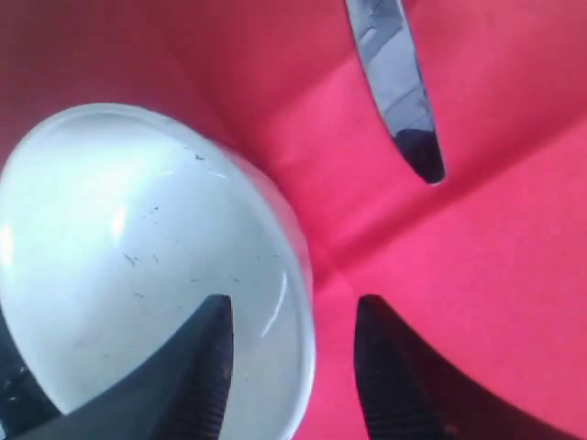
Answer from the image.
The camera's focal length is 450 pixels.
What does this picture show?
Two dark gripper fingers are near a white bowl with a few dark specks on a red surface, with a shiny metal object at the top.

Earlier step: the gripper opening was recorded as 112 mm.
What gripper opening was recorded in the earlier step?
The recorded gripper opening was 112 mm.

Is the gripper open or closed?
The gripper is open.

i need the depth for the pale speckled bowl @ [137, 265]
Somewhere near 7.8 in.

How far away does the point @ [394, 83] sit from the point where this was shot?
5.7 in from the camera.

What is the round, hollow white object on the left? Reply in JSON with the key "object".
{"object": "bowl"}

